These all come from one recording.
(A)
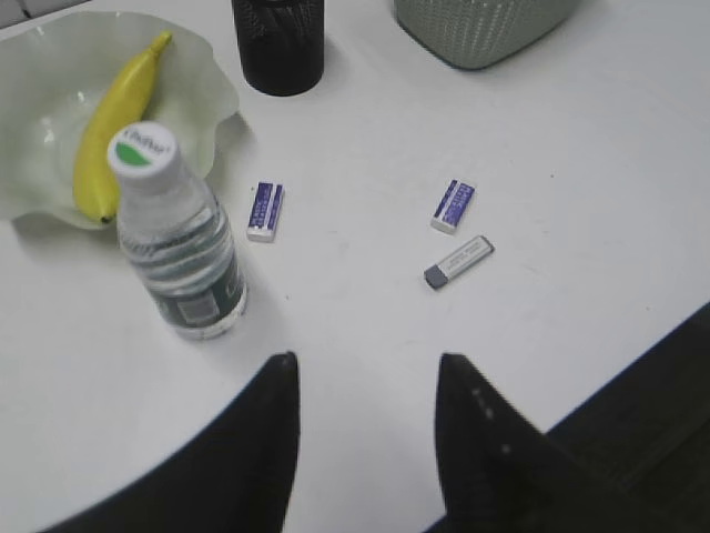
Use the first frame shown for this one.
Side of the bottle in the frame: left.
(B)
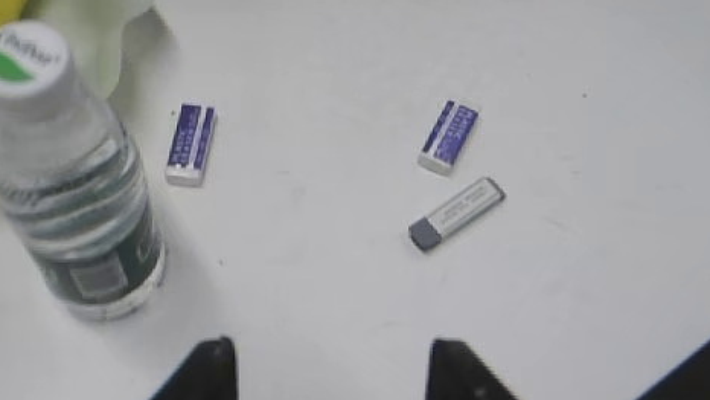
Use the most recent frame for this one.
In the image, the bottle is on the left.
